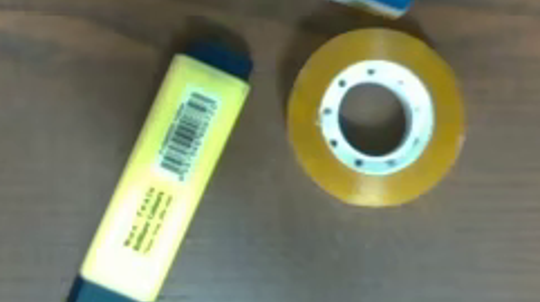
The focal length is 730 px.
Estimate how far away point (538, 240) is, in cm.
24.8
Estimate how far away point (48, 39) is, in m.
0.238
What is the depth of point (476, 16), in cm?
25.1
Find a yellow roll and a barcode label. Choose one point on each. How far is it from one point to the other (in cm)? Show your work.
Yellow roll: pixel (384, 57), depth ≈ 22.7 cm
Barcode label: pixel (200, 106), depth ≈ 22.6 cm
Difference in the image plane ≈ 5.9 cm
Depth difference = 22.7 - 22.6 = 0.1 cm
Total distance = √(difference in the image plane² + depth difference²) = √(5.9² + 0.1²) = 5.9 cm
